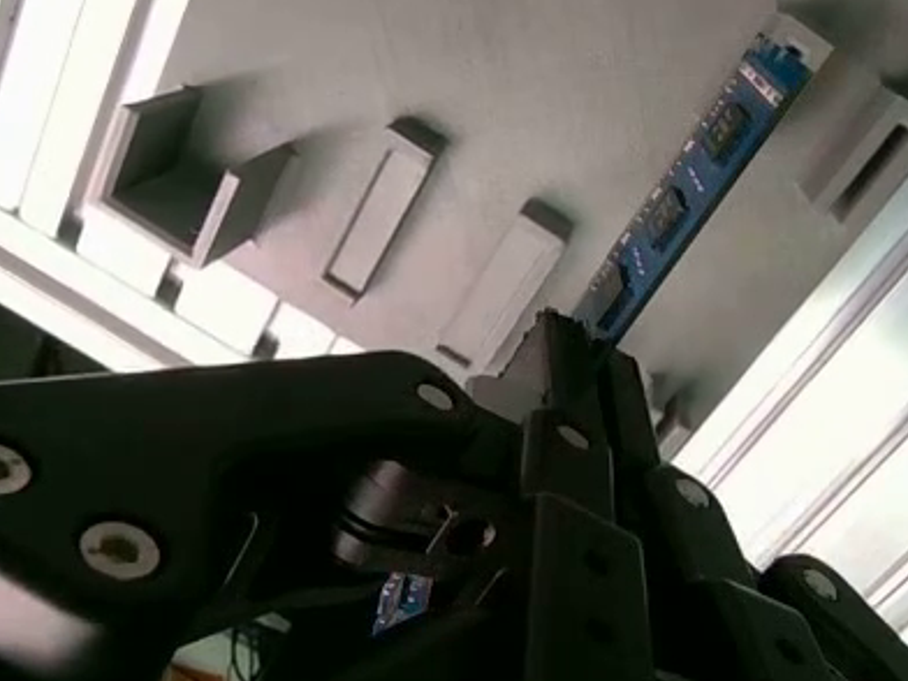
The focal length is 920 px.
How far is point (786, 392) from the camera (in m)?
0.306
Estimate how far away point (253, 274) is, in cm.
31.2
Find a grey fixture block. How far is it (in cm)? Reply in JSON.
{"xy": [202, 211], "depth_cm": 28.5}
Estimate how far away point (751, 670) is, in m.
0.091
